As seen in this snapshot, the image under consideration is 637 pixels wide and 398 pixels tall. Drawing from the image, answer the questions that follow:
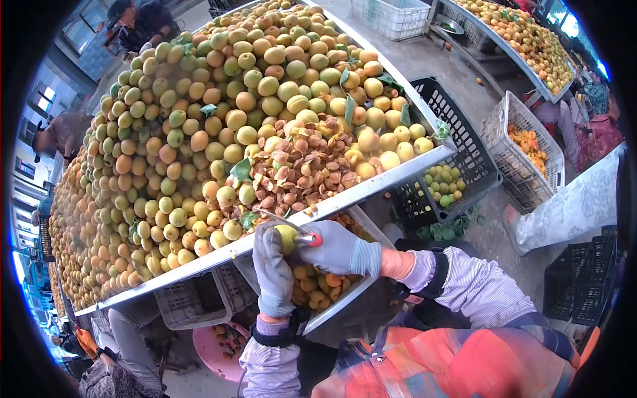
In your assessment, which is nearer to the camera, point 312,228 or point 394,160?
point 312,228

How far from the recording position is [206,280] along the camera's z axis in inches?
29.30

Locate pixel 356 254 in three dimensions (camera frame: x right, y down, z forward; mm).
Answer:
(44, 71, 253)

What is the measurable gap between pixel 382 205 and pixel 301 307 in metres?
0.60

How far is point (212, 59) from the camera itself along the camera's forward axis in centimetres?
32.1

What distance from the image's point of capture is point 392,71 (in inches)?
15.51

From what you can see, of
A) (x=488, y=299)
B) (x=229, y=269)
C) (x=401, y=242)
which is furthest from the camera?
(x=401, y=242)

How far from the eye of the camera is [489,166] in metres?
0.54

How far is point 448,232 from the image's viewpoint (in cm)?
75.0

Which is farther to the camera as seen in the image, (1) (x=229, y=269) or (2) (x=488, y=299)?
(1) (x=229, y=269)

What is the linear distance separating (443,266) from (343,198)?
0.631 ft

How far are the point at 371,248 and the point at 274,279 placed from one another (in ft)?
0.44

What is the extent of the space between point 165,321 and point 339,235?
75.6 centimetres

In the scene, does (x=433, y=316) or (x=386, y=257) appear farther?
(x=433, y=316)

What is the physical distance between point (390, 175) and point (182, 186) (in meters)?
0.48

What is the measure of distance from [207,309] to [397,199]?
994mm

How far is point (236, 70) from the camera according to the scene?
1.151ft

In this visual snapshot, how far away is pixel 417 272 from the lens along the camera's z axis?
0.24m

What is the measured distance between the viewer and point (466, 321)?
220 mm

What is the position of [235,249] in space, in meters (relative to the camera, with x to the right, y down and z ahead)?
(-0.157, 0.091, 0.338)

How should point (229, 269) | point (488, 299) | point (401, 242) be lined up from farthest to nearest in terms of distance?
1. point (401, 242)
2. point (229, 269)
3. point (488, 299)

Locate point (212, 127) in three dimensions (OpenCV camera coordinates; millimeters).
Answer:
(-228, -149, 362)

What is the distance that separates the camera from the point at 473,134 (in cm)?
56.1
